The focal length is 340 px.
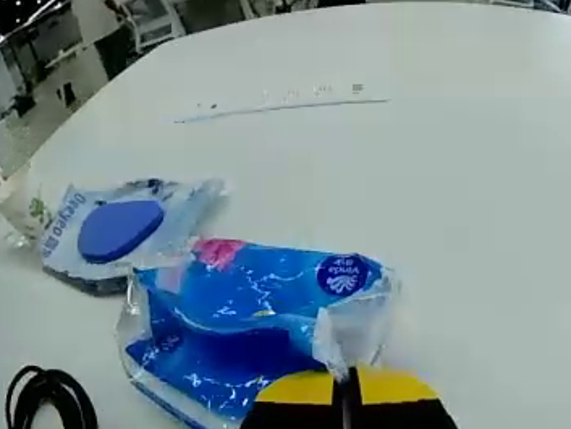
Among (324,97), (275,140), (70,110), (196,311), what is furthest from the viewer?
(70,110)

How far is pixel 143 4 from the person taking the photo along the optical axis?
2356 millimetres

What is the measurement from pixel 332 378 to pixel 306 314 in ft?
0.094

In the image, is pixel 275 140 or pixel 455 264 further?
pixel 275 140

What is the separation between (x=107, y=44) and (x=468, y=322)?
12.510 ft

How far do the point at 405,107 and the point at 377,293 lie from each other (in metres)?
0.282

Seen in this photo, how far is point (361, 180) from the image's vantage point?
0.897 feet

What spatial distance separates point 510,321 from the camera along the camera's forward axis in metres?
0.157

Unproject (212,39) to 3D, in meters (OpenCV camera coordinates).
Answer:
(-0.208, -0.458, 0.813)

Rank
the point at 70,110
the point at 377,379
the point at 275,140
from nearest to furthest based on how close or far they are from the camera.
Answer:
1. the point at 377,379
2. the point at 275,140
3. the point at 70,110

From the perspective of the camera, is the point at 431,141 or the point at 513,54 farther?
the point at 513,54

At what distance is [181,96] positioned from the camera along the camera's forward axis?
1.752 feet

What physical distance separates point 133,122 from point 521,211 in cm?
54.8

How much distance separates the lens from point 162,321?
14.8 centimetres

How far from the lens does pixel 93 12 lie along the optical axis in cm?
257.5

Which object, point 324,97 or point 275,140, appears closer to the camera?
point 275,140

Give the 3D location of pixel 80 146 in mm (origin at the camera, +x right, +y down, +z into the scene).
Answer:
(-375, -120, 529)

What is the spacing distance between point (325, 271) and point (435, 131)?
232 millimetres

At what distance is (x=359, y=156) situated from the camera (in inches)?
11.70

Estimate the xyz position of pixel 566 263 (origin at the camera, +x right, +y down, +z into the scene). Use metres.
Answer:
(0.182, 0.032, 0.167)

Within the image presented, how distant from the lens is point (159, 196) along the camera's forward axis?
32.1cm

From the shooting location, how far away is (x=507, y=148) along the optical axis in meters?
0.258

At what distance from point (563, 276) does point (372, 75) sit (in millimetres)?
348
